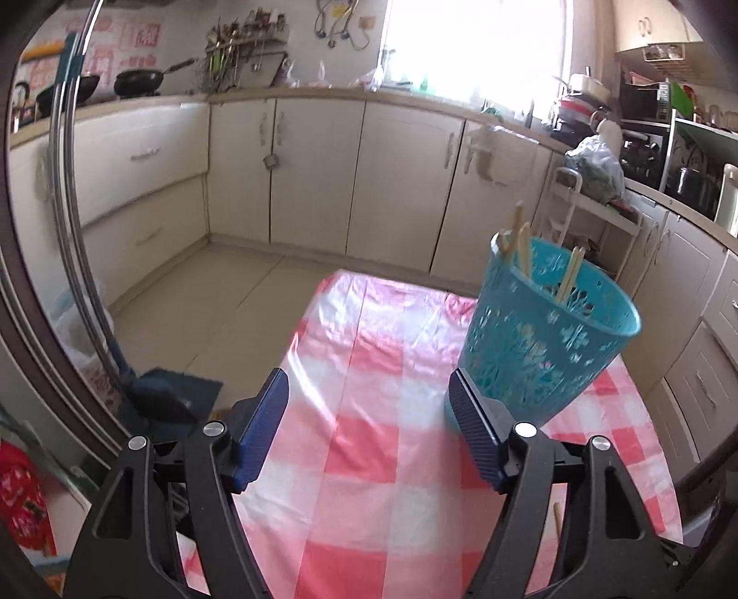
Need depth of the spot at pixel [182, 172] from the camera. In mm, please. 930 millimetres.
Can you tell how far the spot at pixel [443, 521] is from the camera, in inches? Estimated at 6.1 inches.
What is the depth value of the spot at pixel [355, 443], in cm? Roughly 20.7 centimetres.
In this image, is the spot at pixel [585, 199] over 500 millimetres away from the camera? Yes
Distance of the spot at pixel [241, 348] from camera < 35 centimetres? No
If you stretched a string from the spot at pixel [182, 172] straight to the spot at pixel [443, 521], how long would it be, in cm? They're about 134.1 centimetres apart.
